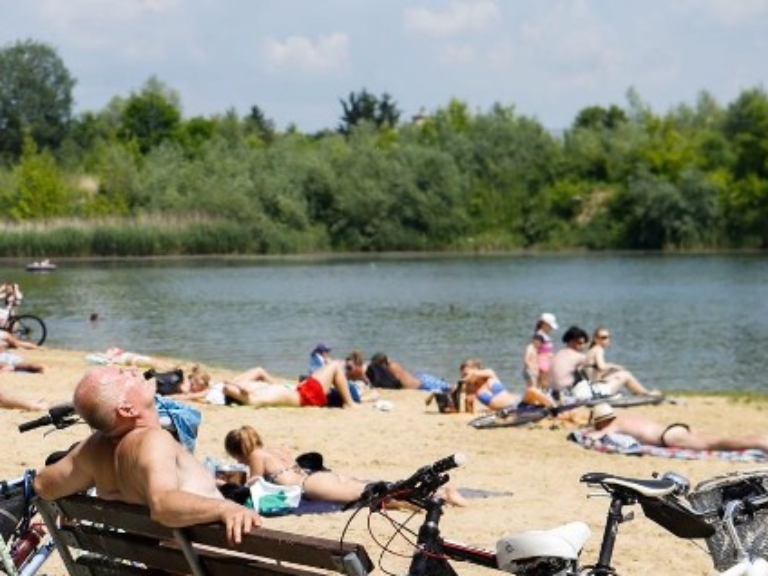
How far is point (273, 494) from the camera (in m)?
12.414
